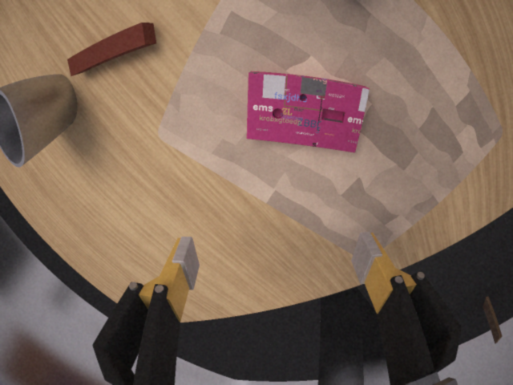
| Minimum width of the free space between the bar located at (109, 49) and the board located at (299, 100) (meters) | 0.08 |
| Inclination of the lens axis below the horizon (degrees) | 54 |
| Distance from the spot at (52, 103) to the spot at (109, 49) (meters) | 0.08 |
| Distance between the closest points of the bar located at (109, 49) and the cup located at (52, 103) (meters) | 0.02 |
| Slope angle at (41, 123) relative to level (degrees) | 86 |
